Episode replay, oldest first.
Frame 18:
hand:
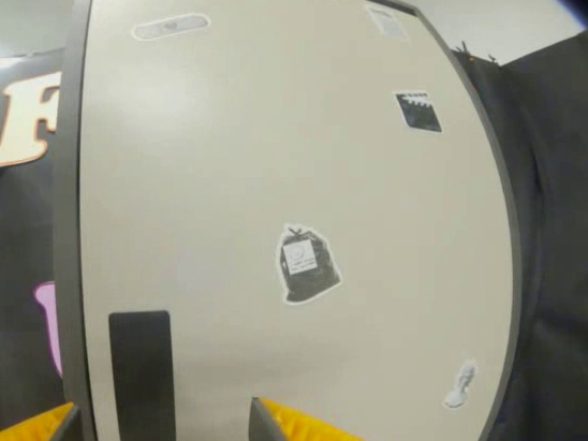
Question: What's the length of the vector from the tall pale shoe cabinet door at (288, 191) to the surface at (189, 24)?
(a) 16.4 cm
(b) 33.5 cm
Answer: (a) 16.4 cm

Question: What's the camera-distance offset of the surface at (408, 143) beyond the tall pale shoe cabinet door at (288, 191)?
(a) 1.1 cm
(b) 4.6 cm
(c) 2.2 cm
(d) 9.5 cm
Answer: (b) 4.6 cm

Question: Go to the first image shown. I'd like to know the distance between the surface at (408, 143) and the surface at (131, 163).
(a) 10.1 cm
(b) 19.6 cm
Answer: (b) 19.6 cm

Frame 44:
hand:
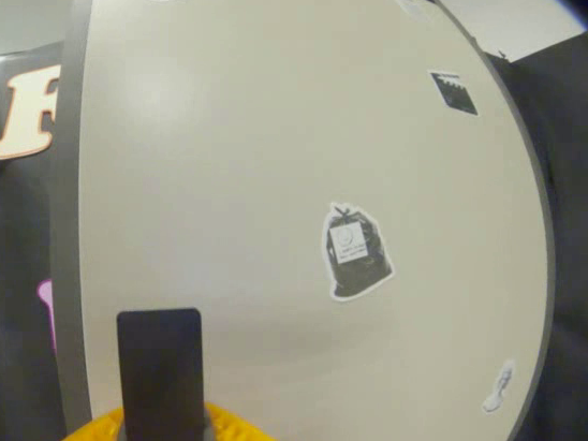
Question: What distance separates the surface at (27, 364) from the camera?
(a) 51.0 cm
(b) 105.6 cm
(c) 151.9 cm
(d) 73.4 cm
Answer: (a) 51.0 cm

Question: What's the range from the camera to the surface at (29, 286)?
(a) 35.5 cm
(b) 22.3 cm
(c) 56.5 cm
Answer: (c) 56.5 cm

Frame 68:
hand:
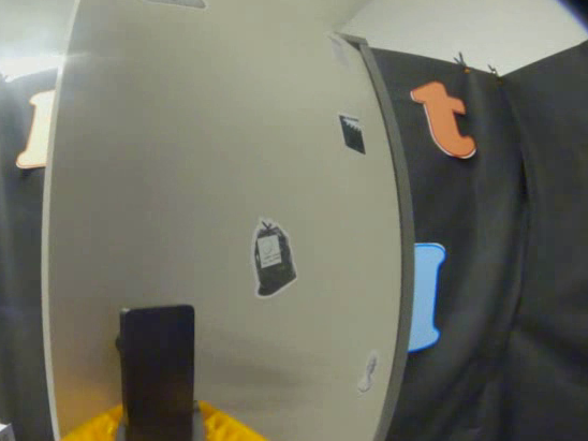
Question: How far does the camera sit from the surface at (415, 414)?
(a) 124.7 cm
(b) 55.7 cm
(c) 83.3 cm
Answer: (c) 83.3 cm

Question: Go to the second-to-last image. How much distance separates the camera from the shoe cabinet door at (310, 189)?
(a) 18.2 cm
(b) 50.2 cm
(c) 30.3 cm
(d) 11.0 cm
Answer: (a) 18.2 cm

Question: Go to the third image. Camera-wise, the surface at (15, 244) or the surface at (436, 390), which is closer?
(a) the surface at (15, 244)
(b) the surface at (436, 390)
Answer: (a) the surface at (15, 244)

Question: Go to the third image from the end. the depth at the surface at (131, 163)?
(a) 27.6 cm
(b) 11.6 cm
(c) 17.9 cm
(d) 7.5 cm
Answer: (c) 17.9 cm

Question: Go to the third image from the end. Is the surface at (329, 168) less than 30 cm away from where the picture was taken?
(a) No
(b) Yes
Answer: (b) Yes

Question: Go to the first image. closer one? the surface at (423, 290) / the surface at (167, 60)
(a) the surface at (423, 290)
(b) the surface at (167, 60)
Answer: (b) the surface at (167, 60)

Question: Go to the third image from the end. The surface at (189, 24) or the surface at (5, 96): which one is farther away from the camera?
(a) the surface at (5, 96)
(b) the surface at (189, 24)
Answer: (a) the surface at (5, 96)

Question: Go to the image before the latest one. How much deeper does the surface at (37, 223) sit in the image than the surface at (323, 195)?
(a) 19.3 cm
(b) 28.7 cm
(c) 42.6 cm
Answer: (c) 42.6 cm

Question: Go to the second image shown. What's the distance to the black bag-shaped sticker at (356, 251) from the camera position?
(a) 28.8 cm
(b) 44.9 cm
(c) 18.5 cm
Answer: (c) 18.5 cm

